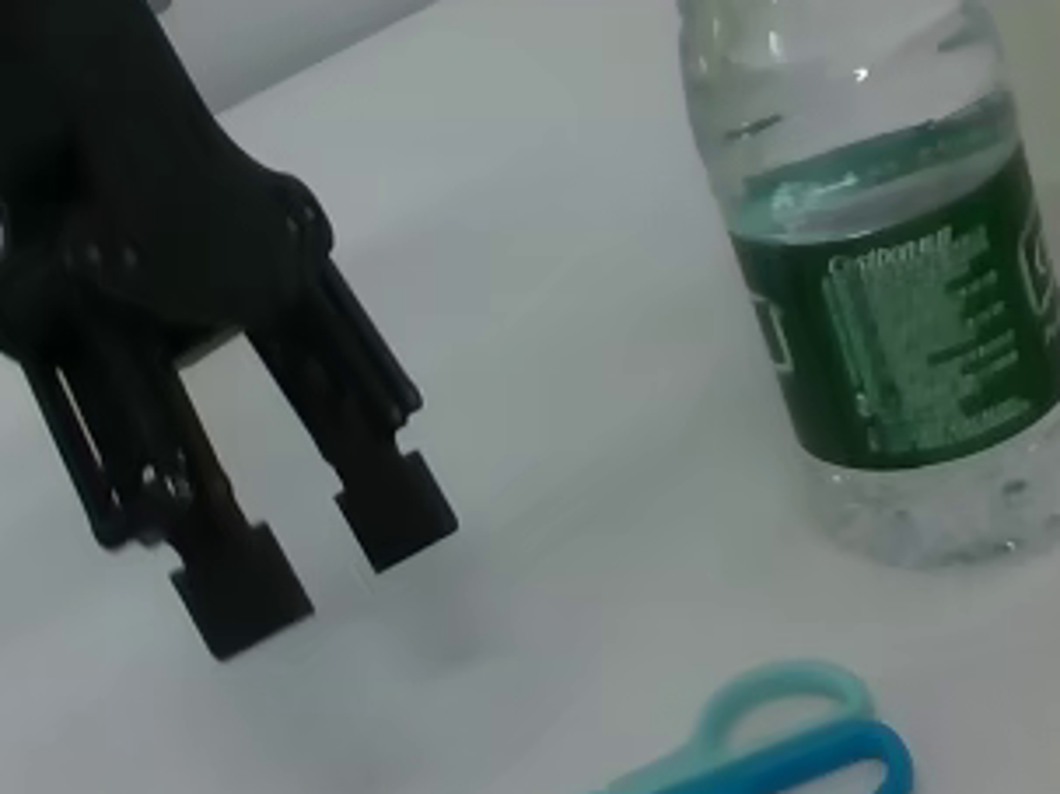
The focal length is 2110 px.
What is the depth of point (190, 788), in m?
0.477
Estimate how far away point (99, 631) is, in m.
0.556
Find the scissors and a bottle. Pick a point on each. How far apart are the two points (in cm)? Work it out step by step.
Scissors: pixel (708, 792), depth: about 39.7 cm
Bottle: pixel (841, 47), depth: about 39.1 cm
Gap across the image: about 14.0 cm
Depth gap = 39.7 - 39.1 = 0.6 cm
Total distance = sqrt(gap across the image^2 + depth gap^2) = sqrt(14.0^2 + 0.6^2) = 14.0 cm
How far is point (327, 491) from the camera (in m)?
0.577
